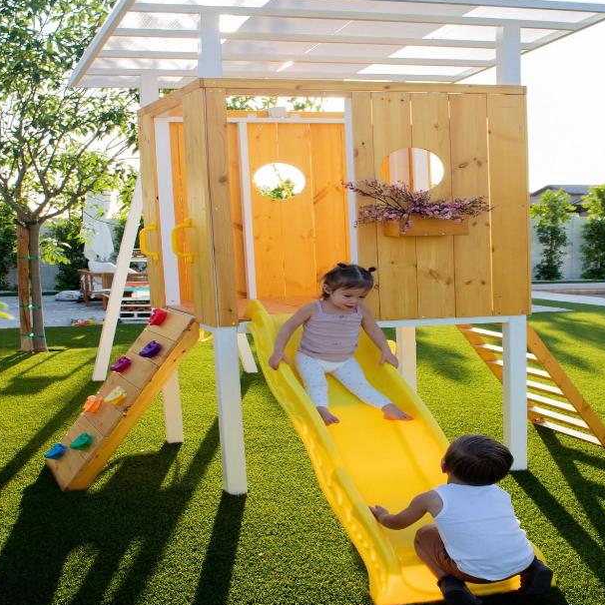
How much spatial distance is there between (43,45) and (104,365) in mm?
4671

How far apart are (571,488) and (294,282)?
3.42 metres

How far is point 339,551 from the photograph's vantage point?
4.48 metres

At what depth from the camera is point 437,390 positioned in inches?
331

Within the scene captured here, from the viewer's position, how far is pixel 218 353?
5.32 meters

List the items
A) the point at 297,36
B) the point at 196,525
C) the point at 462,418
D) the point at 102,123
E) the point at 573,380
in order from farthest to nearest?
1. the point at 102,123
2. the point at 573,380
3. the point at 462,418
4. the point at 297,36
5. the point at 196,525

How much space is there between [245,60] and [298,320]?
3.11 m

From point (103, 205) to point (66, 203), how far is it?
8.96 ft

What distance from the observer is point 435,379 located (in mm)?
8988

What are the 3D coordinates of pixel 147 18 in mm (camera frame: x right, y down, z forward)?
(-1105, -2023, 5625)

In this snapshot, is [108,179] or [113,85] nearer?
[113,85]

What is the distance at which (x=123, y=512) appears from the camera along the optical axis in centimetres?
517

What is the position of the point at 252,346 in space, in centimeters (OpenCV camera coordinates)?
(-74, 66, 1167)

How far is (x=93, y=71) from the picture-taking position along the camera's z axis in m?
7.50

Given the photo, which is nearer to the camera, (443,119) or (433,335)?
(443,119)

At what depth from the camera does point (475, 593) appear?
12.3 ft

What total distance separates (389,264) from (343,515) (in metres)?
2.12

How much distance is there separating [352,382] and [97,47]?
3.45 metres

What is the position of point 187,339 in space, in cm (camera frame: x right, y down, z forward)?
(-81, 26, 559)

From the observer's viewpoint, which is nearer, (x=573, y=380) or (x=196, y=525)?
(x=196, y=525)

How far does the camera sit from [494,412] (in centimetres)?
747

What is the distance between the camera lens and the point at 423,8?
5.49 m

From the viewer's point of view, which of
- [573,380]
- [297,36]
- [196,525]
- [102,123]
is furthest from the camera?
[102,123]
